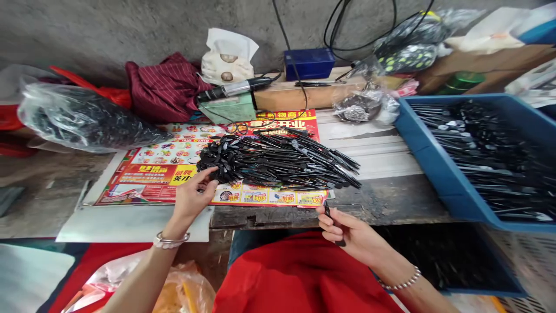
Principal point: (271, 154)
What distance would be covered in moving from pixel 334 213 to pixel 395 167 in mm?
263

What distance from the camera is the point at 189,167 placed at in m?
0.40

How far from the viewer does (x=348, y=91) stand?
424 millimetres

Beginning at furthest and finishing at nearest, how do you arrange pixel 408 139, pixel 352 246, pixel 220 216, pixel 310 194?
1. pixel 408 139
2. pixel 310 194
3. pixel 220 216
4. pixel 352 246

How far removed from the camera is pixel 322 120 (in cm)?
46.0

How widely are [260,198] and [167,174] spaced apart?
0.930 feet

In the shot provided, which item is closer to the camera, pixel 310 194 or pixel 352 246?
pixel 352 246

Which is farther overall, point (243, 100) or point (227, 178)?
point (243, 100)

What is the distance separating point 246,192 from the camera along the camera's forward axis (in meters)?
0.35

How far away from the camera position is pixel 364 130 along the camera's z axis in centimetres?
43.5

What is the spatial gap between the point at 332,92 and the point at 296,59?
0.16 m

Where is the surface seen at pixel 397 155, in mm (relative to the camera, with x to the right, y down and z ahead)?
(354, 2, 383)

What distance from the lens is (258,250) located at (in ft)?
1.17

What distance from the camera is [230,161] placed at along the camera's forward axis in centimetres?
38.9

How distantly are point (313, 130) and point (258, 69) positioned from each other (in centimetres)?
33.6

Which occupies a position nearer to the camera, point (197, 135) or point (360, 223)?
point (360, 223)

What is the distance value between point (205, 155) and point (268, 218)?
0.28m

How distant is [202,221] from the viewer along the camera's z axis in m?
0.31

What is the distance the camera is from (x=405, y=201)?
1.044 ft

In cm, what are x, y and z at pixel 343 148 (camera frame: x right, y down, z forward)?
(21.2, -2.4, 40.1)

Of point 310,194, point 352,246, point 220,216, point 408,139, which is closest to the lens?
point 352,246

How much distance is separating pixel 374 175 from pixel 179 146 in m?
0.58

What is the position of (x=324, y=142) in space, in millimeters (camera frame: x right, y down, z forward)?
(164, -53, 422)
